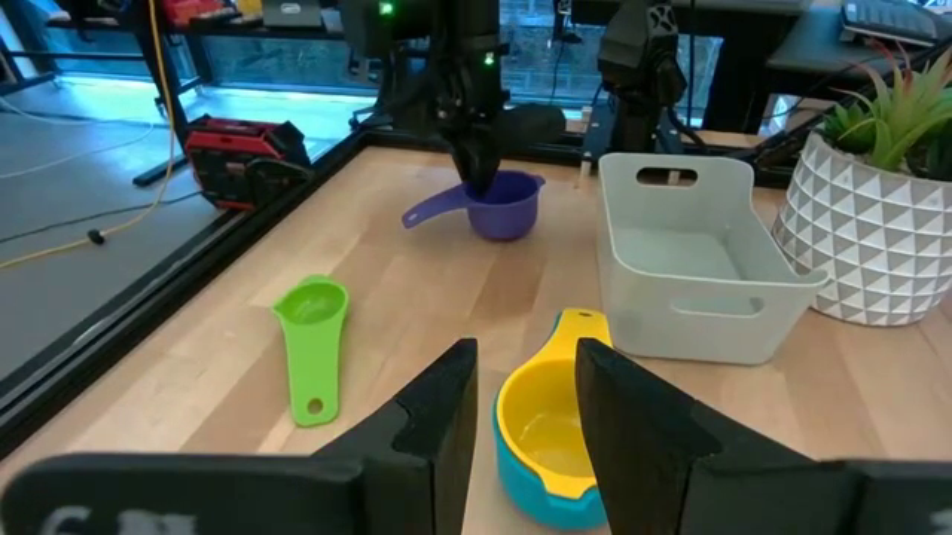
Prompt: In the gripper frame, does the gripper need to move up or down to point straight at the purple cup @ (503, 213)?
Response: down

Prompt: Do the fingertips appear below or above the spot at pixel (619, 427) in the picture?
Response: above

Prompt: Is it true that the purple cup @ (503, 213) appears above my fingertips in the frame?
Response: yes

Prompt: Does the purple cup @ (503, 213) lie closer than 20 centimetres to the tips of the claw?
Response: no

